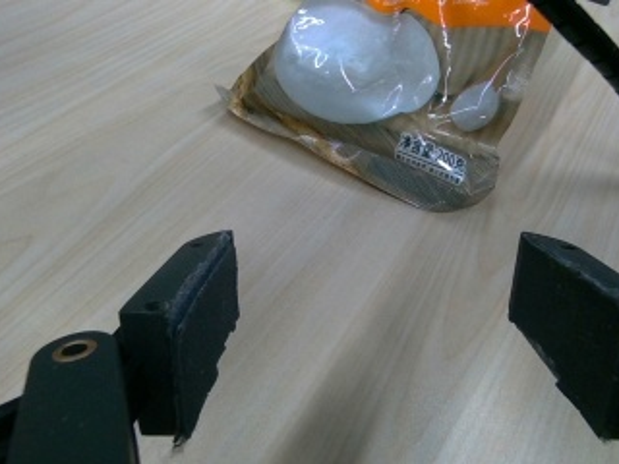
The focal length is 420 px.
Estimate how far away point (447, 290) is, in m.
0.179
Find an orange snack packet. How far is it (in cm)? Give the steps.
Pixel: (393, 87)
Endpoints: (280, 37), (514, 119)
Size in pixels = sqrt((514 - 280)**2 + (119 - 37)**2) = 248 px
Actual size ~ 12.4 cm
Depth = focal length * actual size / size in pixels = 420 * 12.4 / 248 = 21.0 cm
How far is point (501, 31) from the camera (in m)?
0.213
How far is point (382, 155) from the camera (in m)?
0.202
